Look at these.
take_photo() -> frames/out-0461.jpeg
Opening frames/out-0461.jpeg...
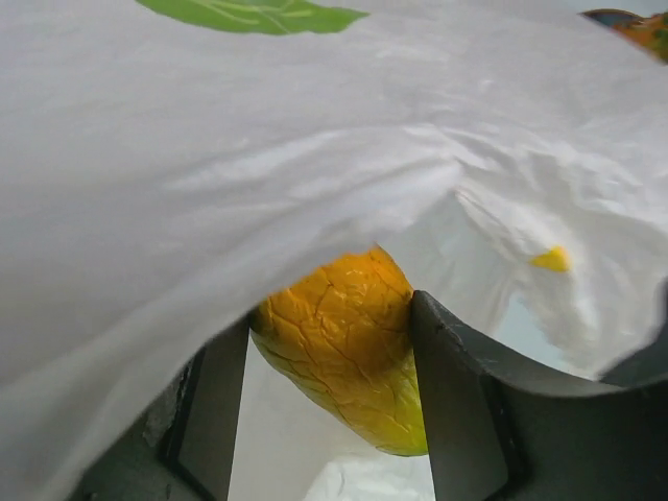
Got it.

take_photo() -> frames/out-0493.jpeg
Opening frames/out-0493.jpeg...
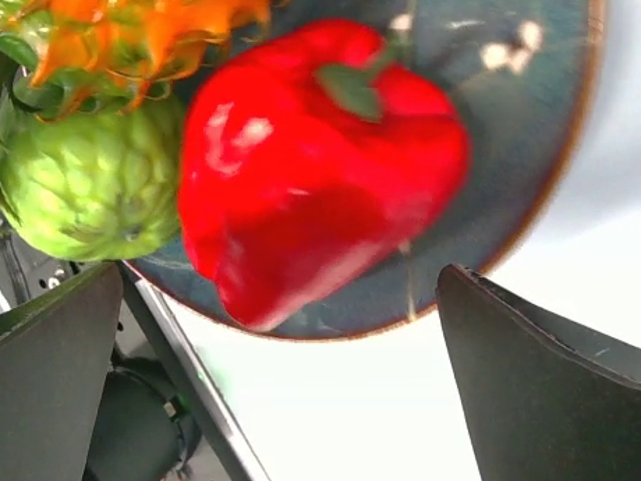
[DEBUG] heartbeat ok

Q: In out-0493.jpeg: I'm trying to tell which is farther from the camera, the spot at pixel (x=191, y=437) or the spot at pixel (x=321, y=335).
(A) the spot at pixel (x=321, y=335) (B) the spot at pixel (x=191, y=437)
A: (B) the spot at pixel (x=191, y=437)
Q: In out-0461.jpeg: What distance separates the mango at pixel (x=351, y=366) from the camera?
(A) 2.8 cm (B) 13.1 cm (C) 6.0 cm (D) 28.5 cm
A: (B) 13.1 cm
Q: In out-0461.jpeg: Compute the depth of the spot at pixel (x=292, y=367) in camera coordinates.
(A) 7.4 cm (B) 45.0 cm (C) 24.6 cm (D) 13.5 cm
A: (D) 13.5 cm
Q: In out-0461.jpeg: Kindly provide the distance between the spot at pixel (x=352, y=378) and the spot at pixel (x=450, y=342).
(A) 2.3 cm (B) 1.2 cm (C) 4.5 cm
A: (C) 4.5 cm
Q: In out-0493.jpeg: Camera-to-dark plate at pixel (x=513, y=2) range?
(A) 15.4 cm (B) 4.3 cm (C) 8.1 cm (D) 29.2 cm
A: (A) 15.4 cm
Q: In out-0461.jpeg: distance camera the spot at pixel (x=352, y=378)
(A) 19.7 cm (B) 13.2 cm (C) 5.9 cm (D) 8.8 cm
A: (B) 13.2 cm
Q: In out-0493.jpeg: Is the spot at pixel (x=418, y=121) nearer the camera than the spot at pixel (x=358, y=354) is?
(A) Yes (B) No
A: (A) Yes
